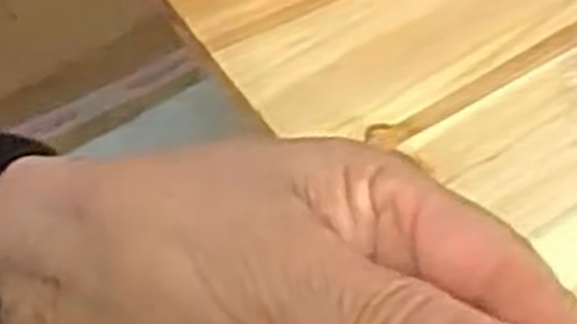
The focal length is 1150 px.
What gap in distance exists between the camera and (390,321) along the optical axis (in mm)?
226

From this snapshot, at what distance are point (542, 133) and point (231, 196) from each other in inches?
7.31

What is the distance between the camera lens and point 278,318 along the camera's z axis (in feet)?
0.77

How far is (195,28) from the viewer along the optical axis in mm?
423

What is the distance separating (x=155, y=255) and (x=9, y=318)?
5.6 cm

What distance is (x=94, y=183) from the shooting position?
259mm

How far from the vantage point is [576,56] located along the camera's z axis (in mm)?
422

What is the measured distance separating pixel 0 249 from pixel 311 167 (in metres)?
0.07

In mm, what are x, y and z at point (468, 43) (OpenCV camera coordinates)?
(65, -43, 426)

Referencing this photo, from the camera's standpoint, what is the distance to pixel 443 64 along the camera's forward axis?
0.42 m

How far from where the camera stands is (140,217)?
246 millimetres

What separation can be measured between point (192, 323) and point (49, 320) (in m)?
0.04

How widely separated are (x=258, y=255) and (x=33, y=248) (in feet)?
0.18

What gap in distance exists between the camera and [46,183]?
266mm

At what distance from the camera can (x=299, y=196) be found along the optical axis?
250 millimetres

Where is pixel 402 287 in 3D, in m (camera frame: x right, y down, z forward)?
(0.022, 0.025, 0.232)

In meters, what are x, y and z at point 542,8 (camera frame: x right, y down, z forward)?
(0.094, -0.057, 0.436)
